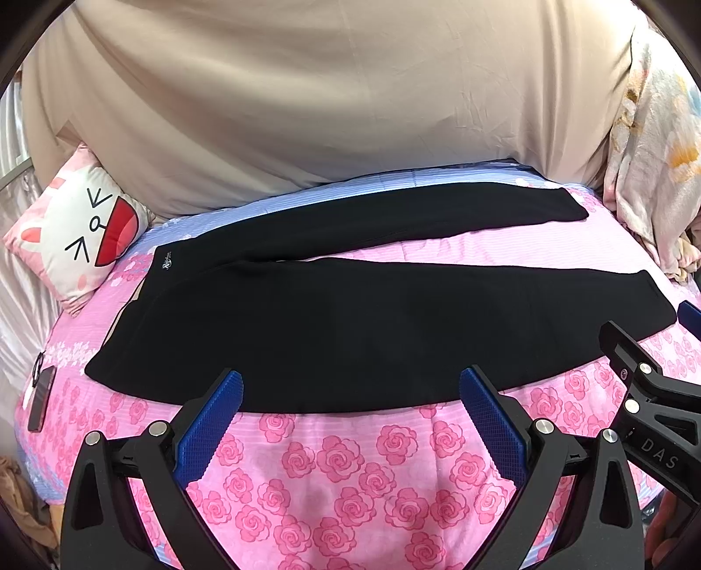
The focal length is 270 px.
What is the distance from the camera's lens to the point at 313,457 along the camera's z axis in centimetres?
19.0

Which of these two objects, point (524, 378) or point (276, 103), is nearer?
point (524, 378)

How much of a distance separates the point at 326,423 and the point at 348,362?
0.200 feet

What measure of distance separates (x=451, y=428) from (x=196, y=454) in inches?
7.50

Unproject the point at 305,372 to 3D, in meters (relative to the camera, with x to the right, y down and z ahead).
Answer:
(-0.044, 0.073, 0.244)

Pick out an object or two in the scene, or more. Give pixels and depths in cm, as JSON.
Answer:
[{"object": "pants", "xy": [373, 325], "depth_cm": 27.3}]

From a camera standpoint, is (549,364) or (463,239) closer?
(549,364)

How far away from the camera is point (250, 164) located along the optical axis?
476mm

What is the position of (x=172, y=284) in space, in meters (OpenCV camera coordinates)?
(-0.294, -0.015, 0.372)

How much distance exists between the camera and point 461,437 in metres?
0.184

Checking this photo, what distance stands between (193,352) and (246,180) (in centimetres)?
39.4

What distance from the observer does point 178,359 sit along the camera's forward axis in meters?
0.266

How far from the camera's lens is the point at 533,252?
33.0cm

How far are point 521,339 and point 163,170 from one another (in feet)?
2.332

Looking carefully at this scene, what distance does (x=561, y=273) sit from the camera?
284 millimetres

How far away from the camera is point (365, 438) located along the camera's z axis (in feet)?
0.650

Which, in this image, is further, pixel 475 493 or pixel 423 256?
pixel 423 256

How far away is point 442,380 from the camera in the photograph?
220mm
